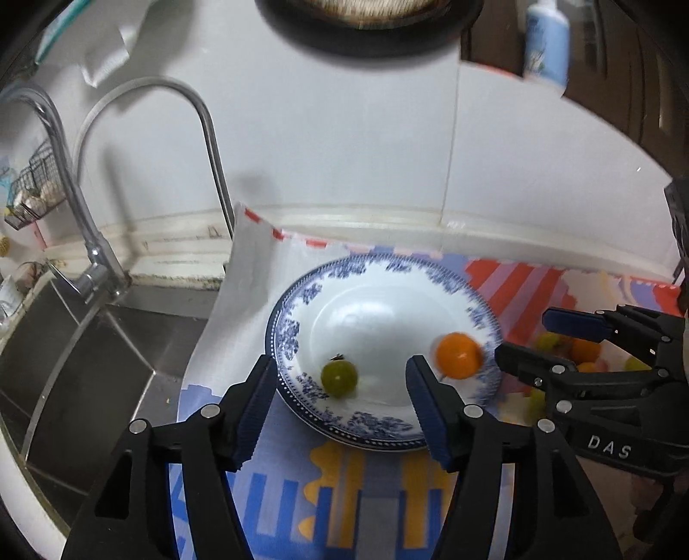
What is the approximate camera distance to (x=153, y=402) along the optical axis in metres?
0.21

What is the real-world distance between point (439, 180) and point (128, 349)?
1.460ft

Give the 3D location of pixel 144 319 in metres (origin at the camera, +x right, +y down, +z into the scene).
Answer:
(-0.275, 0.037, 0.293)

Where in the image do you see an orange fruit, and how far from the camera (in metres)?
(459, 356), 0.185 metres

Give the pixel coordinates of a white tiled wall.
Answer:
[366,151]

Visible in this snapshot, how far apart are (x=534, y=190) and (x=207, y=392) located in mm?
438

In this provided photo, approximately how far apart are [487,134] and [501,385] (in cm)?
26.3

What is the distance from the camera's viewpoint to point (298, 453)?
0.542 ft

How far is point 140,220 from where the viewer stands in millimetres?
351

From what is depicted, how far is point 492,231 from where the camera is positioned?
30.3cm

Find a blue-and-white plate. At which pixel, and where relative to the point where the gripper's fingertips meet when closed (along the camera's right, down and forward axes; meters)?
(302, 302), offset (-0.040, -0.025, 0.136)

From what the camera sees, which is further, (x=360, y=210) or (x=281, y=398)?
(x=360, y=210)

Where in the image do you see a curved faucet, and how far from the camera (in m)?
(207, 129), 0.169 m

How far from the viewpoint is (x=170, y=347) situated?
262 mm

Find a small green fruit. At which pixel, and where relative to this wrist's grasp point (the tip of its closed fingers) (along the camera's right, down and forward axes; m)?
[339, 378], offset (-0.001, 0.029, 0.059)

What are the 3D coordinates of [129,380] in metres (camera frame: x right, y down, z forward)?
(-0.252, 0.104, 0.227)

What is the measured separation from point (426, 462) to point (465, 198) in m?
0.28

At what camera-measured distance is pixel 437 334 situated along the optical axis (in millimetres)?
240

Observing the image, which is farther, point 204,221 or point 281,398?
point 204,221

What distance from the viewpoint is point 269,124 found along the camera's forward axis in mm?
248

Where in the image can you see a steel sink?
(86, 345)

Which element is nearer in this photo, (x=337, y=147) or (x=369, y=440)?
(x=369, y=440)

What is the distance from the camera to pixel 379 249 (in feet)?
1.07
